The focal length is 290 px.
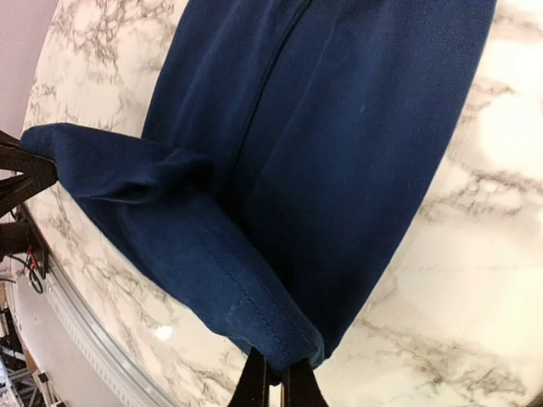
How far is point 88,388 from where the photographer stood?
0.381m

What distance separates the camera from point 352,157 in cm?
14.4

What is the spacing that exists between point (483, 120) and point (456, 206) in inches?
1.90

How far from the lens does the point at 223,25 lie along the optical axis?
17.9 centimetres

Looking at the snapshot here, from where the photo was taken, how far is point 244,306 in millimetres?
88

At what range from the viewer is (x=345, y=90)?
0.143 m

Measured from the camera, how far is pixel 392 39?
0.127 metres

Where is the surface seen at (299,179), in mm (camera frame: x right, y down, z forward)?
(19, -12, 160)

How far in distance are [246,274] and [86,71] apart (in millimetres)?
354

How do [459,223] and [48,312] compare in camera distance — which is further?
[48,312]

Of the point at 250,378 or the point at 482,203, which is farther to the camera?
the point at 482,203

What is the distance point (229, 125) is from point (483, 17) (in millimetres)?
171

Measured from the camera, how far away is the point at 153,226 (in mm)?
110

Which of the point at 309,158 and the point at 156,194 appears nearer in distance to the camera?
the point at 156,194

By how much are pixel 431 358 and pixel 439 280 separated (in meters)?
0.050

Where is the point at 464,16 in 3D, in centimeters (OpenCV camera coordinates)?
(11.0, -10.2, 11.2)

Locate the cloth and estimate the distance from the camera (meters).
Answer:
(339,136), 0.147 meters

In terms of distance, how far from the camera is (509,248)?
0.379 ft
